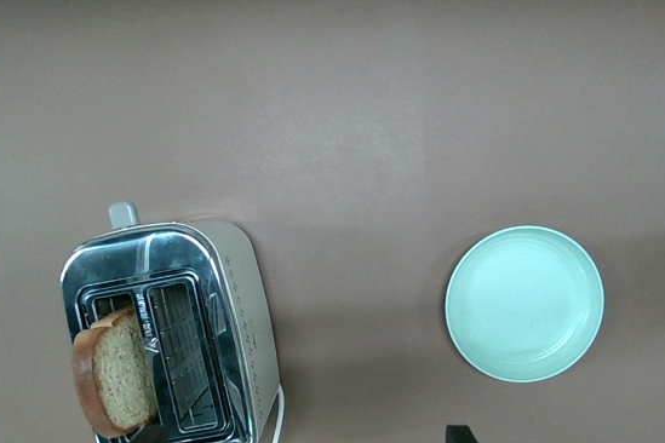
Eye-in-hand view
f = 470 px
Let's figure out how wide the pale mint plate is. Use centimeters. 19.8 centimeters.
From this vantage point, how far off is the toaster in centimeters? 42.3 centimeters.
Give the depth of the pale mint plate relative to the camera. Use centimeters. 60.0 centimeters.
